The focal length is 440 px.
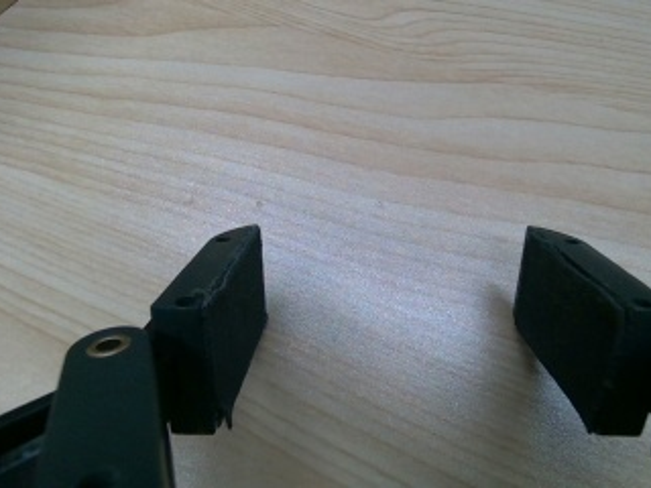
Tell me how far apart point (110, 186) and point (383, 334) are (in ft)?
0.288

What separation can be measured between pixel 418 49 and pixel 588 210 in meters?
0.079

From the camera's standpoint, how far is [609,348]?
0.193ft

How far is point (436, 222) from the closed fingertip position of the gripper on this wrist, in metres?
0.019

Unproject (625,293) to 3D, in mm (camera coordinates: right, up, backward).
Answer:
(43, -7, -61)

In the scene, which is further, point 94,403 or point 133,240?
point 133,240

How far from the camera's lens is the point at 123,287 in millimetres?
114

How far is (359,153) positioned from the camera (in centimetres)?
13.1

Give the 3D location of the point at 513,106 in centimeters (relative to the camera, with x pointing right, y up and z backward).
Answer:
(6.0, 4.4, -13.7)

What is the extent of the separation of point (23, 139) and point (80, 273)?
55mm

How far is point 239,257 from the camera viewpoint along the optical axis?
0.076m

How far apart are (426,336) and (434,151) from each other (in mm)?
57

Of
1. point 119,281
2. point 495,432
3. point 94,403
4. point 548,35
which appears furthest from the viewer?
point 548,35

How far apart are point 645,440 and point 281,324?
3.22 inches

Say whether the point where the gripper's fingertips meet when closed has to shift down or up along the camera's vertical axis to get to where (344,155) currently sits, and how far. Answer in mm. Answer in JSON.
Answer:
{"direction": "up", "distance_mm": 33}

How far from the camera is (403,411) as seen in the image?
95mm

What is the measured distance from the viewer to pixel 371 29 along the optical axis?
15.8cm

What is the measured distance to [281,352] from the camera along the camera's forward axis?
10.3 cm

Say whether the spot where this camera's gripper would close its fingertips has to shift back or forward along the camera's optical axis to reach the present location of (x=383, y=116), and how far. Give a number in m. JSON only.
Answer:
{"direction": "forward", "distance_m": 0.026}

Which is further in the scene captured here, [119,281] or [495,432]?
[119,281]

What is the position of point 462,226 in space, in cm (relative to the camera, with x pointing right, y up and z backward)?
(3.7, 0.5, -11.7)

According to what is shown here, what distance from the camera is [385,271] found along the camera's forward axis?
112 mm

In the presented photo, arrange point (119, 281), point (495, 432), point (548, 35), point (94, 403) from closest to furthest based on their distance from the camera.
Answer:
point (94, 403) → point (495, 432) → point (119, 281) → point (548, 35)

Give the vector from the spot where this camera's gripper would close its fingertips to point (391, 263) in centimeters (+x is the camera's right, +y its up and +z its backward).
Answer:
(0.1, 0.2, -0.1)

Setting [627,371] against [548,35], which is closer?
[627,371]

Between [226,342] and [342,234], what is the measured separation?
55mm

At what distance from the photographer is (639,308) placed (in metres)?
0.059
